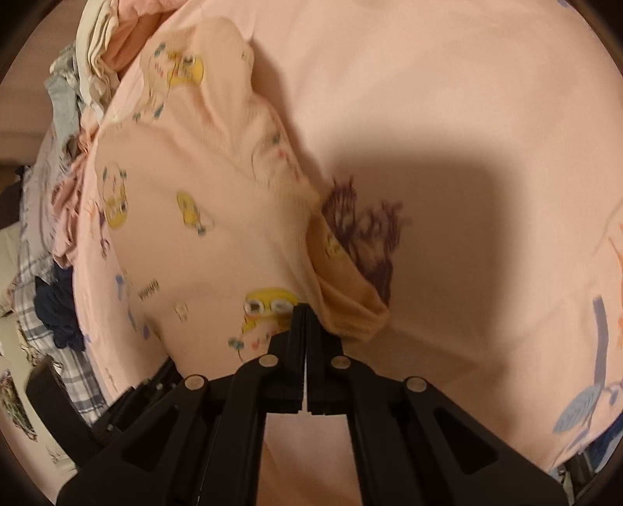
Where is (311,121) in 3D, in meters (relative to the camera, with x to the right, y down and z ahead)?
(0.000, -0.066, 0.105)

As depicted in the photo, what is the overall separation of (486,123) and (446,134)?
0.022m

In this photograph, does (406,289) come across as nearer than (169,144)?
Yes

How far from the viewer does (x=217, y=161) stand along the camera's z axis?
115 millimetres

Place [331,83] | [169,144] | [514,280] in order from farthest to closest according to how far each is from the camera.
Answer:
[169,144] > [331,83] > [514,280]

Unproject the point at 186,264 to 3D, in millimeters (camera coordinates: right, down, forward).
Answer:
(-78, 5, 134)

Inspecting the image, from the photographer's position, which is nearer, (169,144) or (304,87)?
(304,87)

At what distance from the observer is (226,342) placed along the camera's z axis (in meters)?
0.132

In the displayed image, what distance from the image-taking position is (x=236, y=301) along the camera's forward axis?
126 millimetres

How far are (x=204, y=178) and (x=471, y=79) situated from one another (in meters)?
0.150

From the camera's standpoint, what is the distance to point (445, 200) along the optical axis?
86 mm

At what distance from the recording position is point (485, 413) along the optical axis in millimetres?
78

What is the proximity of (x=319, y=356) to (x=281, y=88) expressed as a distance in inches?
5.32

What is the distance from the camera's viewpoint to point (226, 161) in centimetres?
11.2

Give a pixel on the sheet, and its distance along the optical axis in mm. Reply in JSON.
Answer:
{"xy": [467, 117], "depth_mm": 77}

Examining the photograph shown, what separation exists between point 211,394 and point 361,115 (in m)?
0.130

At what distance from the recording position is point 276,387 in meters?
0.072

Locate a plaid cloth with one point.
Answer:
(39, 273)

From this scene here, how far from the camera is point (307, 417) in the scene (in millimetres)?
119
